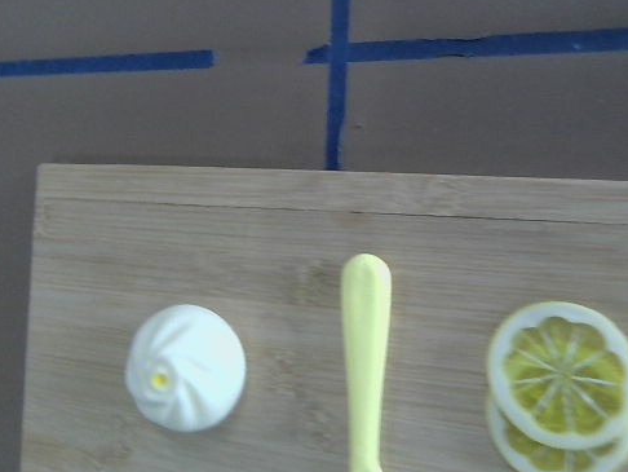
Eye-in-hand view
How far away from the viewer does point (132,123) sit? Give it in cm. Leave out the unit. 34.3
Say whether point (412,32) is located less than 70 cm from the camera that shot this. yes
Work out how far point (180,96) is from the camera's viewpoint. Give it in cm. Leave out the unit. 33.2
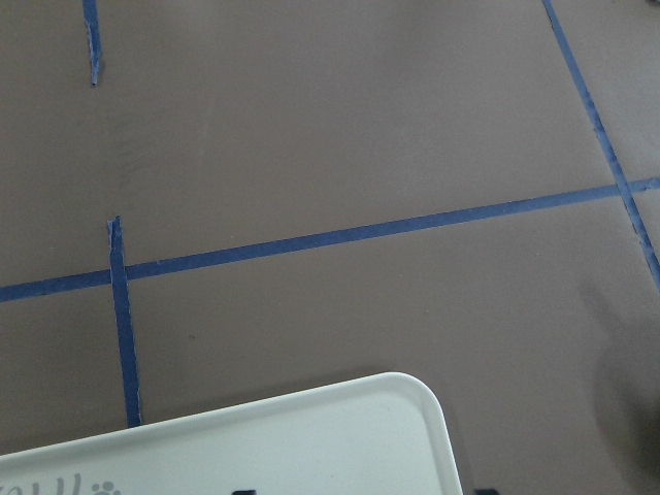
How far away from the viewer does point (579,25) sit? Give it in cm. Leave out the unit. 44.3
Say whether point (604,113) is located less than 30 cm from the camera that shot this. no
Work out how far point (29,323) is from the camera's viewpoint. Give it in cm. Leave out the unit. 30.4
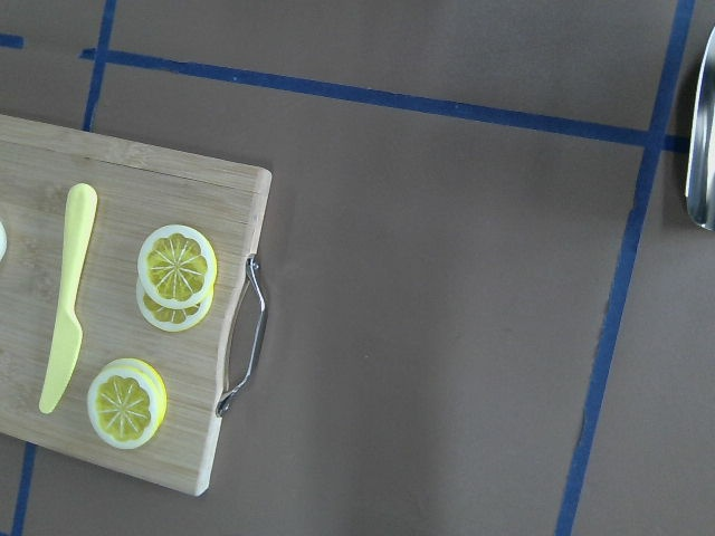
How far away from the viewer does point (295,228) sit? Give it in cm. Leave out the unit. 37.3
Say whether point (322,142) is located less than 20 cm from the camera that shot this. no
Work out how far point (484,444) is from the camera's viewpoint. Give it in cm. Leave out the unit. 35.3
